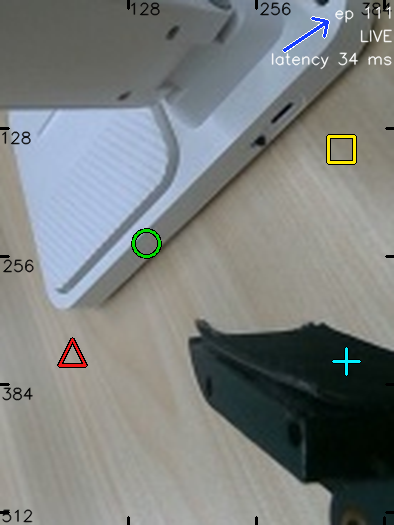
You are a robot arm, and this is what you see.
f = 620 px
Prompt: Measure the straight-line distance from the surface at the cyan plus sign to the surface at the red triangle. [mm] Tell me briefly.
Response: ~211 mm

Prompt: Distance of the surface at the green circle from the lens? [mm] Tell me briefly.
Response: 222 mm, roughly.

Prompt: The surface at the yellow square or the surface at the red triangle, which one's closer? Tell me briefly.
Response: The surface at the yellow square is nearer the lens.

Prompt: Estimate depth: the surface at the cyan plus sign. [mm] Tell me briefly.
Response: The camera is 85 mm from the surface at the cyan plus sign.

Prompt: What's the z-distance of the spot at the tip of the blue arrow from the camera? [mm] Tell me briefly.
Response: 161 mm.

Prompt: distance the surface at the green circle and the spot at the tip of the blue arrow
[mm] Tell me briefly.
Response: Estimated: 99 mm.

